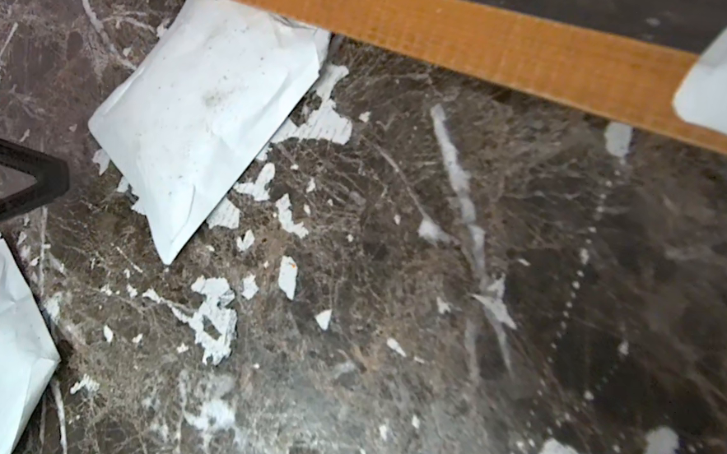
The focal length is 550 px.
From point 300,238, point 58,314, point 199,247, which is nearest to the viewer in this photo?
point 300,238

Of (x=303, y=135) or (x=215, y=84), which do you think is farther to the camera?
(x=215, y=84)

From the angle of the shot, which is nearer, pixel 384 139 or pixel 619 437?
pixel 619 437

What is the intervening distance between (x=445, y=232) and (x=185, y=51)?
149 mm

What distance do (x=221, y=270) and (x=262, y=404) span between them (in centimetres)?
5.4

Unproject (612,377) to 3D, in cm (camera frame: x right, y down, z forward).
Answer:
(6.8, 3.9, 17.2)

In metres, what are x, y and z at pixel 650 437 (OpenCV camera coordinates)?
(0.074, 0.052, 0.166)

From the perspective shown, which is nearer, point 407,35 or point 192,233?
point 407,35

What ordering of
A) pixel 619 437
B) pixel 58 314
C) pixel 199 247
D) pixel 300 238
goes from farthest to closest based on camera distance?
pixel 58 314, pixel 199 247, pixel 300 238, pixel 619 437

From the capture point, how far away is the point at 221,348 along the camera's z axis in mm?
226

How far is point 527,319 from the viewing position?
18.2 centimetres

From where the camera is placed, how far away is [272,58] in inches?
9.43

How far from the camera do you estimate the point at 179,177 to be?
25.1 centimetres

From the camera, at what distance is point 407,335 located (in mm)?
197

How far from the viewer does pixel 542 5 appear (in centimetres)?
19.2

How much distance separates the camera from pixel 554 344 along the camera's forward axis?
0.585ft

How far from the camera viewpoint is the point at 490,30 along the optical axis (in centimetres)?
17.3

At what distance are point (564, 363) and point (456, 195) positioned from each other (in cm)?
5.8

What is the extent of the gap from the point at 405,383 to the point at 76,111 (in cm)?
23.1

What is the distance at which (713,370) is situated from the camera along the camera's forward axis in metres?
0.16

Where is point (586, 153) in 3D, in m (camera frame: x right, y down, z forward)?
(0.067, -0.022, 0.182)

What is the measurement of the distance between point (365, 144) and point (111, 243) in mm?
142

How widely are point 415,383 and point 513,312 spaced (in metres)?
0.04
